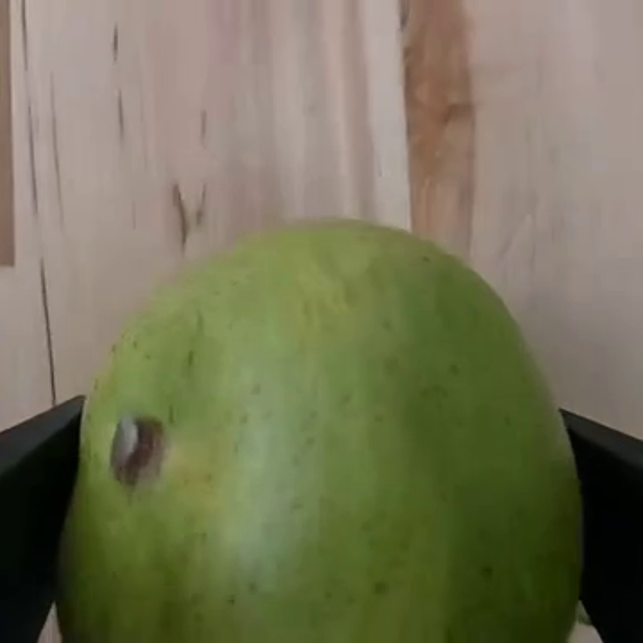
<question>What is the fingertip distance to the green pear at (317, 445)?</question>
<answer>0.046 meters</answer>
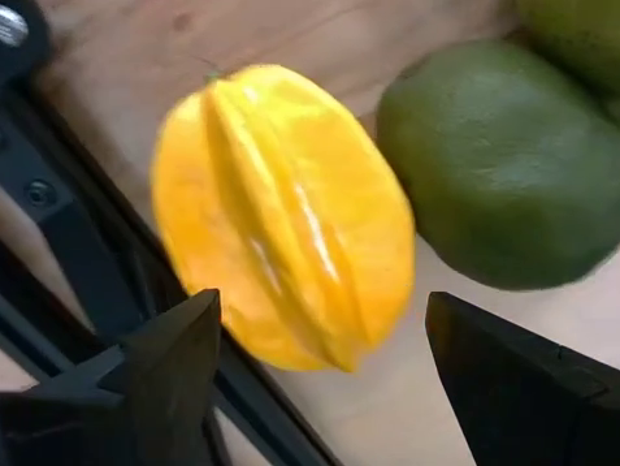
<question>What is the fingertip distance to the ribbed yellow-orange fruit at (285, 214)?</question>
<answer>0.032 meters</answer>
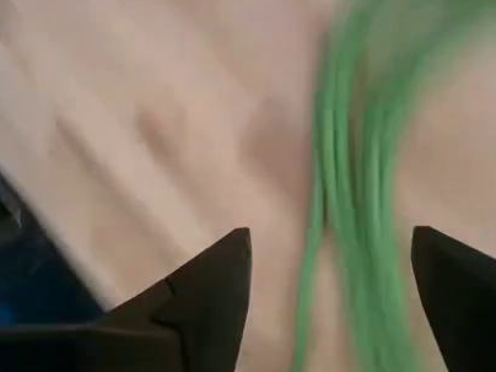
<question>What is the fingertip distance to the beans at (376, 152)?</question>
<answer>0.092 meters</answer>
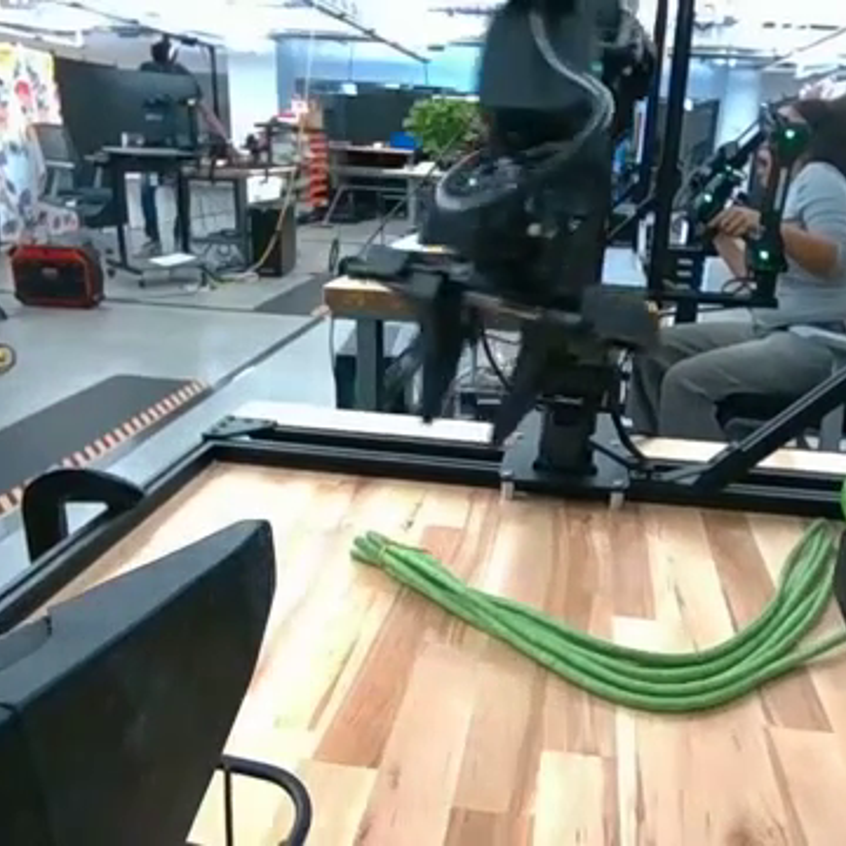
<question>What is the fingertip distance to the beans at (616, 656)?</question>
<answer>0.421 meters</answer>
